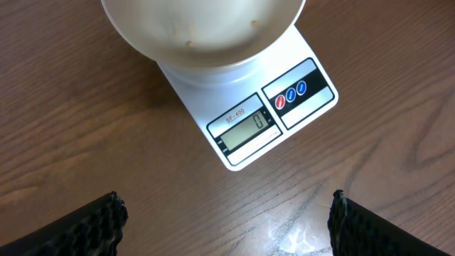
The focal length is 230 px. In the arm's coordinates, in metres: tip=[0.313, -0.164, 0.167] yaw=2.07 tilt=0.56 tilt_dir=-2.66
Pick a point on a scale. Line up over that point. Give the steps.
Scale: at (269, 97)
Spot straight below the gripper: (226, 173)
Gap right in the picture ~ 0.045 m
Gap up in the picture ~ 0.085 m
Picture right, in the arm's axes = (cos(yaw), sin(yaw)) = (cos(2.07), sin(2.07)) = (-0.479, 0.878)
Picture up, in the arm's axes = (-sin(yaw), cos(yaw)) = (-0.878, -0.479)
Move = gap right * picture right + gap up * picture up = 0.045 * (-0.479, 0.878) + 0.085 * (-0.878, -0.479) = (-0.096, -0.001) m
New position = tip + move = (0.313, -0.164) + (-0.096, -0.001) = (0.217, -0.165) m
Length of the move = sqrt((-0.096)**2 + (-0.001)**2) = 0.096 m
Lined up already (within 0.02 m)? 0.096 >= 0.02, so no
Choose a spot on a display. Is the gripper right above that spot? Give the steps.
Display: at (254, 124)
Spot straight below the gripper: (226, 173)
Gap right in the picture ~ 0.030 m
Gap up in the picture ~ 0.055 m
Picture right, in the arm's axes = (cos(yaw), sin(yaw)) = (cos(2.07), sin(2.07)) = (-0.479, 0.878)
Picture up, in the arm's axes = (-sin(yaw), cos(yaw)) = (-0.878, -0.479)
Move = gap right * picture right + gap up * picture up = 0.030 * (-0.479, 0.878) + 0.055 * (-0.878, -0.479) = (-0.063, 0.000) m
New position = tip + move = (0.313, -0.164) + (-0.063, 0.000) = (0.250, -0.164) m
Length of the move = sqrt((-0.063)**2 + 0.000**2) = 0.063 m
Lined up (within 0.02 m)? 0.063 >= 0.02, so no
